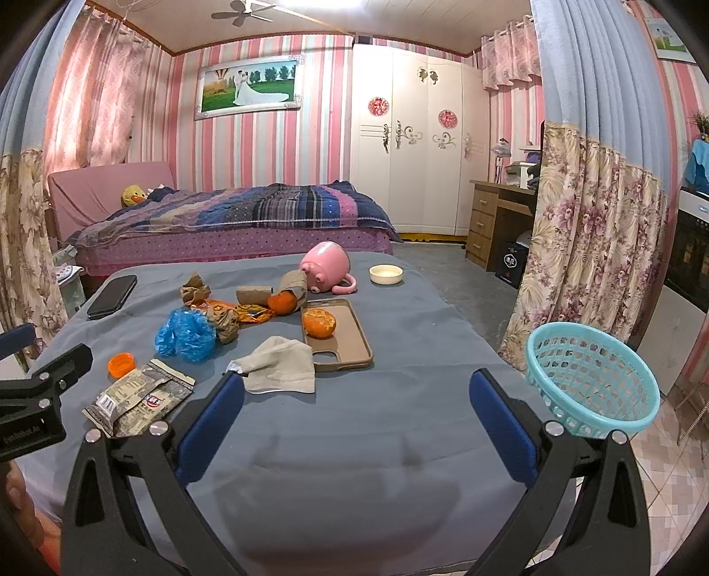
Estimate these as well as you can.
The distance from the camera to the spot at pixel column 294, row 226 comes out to 127.7 cm.
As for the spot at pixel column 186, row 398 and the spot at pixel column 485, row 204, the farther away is the spot at pixel column 485, row 204.
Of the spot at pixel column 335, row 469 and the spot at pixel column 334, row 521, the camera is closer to the spot at pixel column 334, row 521.
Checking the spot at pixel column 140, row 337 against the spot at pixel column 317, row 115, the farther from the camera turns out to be the spot at pixel column 317, row 115.
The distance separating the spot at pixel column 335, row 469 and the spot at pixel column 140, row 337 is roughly 33.2 cm.
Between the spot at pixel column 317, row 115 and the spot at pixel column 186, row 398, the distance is 329.1 cm.
